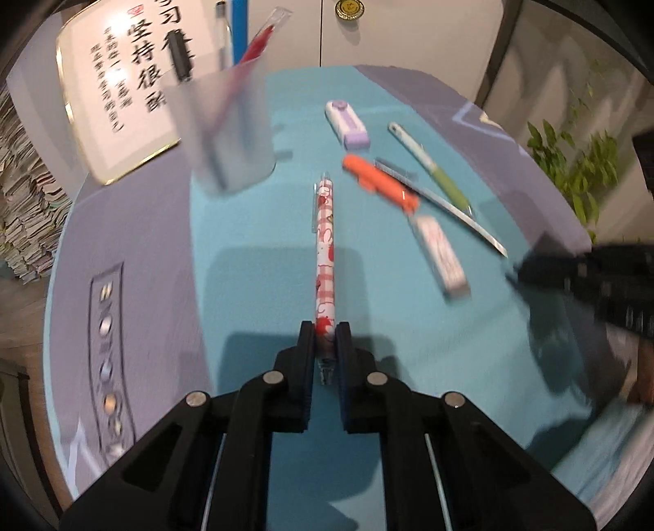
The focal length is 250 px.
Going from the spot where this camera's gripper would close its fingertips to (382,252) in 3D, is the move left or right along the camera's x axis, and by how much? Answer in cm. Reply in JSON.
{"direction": "right", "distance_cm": 3.4}

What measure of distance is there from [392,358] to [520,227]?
16.7 cm

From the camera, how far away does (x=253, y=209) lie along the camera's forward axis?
6.56 inches

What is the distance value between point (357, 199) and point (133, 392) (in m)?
0.197

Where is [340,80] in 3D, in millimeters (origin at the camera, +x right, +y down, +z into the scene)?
(17, -267, 287)

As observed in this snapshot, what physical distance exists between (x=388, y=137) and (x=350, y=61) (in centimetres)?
44.9

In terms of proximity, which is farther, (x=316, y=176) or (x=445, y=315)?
(x=316, y=176)

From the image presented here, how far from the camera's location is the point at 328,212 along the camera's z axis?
0.157 meters

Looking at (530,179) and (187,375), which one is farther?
(530,179)

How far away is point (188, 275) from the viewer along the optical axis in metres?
0.140

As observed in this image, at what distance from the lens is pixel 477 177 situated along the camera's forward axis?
7.80 inches

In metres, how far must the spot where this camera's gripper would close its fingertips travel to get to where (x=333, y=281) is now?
0.027

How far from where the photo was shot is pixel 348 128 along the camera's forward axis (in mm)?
195

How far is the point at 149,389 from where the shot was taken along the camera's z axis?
0.103 metres

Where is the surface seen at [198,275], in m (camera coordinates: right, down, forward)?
(-0.081, 0.005, 0.141)

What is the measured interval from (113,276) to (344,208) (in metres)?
0.180

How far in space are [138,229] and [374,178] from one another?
0.616 feet

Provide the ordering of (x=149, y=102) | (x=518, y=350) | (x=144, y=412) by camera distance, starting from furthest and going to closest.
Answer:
(x=149, y=102)
(x=518, y=350)
(x=144, y=412)

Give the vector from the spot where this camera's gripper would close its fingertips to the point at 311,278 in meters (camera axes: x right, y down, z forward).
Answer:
(-0.009, -0.028, 0.012)

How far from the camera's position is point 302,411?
0.229 feet

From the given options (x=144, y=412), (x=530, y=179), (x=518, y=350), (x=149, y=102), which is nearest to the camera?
(x=144, y=412)

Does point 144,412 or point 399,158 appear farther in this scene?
point 399,158

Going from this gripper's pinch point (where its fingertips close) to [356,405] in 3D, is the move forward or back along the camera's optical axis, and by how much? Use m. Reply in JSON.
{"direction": "back", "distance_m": 0.059}

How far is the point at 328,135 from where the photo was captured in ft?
0.694

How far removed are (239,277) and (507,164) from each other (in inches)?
11.64

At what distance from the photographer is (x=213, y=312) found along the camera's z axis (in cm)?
13.0

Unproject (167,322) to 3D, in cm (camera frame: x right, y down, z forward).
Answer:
(-9.6, 3.3, 12.5)
